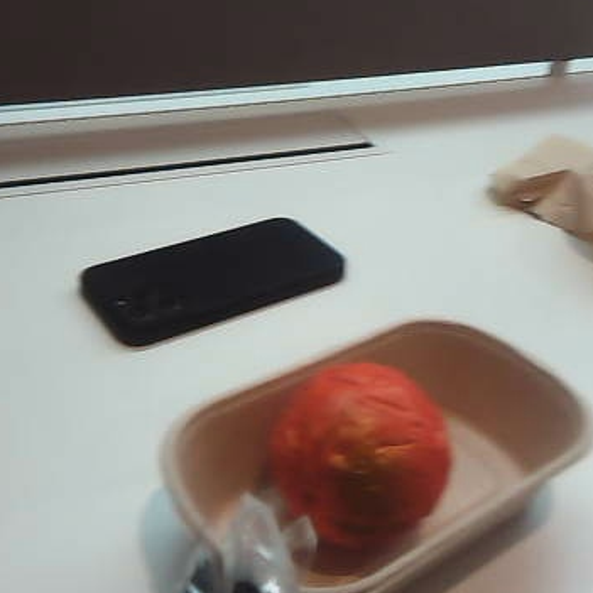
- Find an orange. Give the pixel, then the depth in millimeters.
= <360, 453>, 293 mm
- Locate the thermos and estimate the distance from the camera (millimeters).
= Thermos not visible
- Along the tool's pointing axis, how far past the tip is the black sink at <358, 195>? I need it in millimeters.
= Not in view
